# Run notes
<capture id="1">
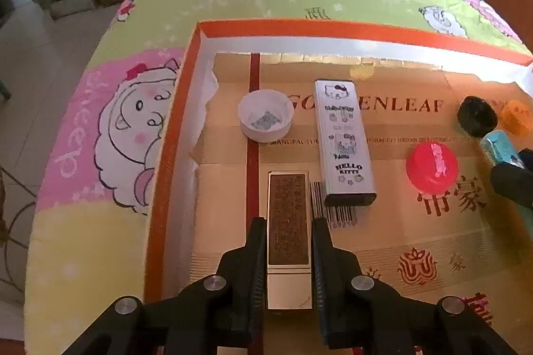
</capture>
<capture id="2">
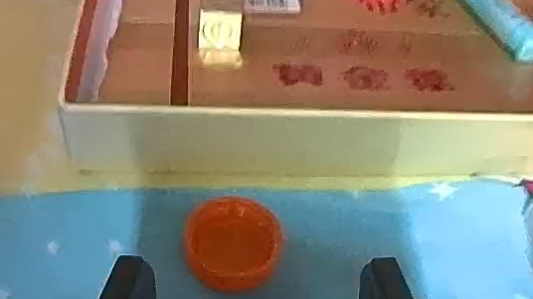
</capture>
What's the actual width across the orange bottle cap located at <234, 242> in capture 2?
Roughly 32 mm.
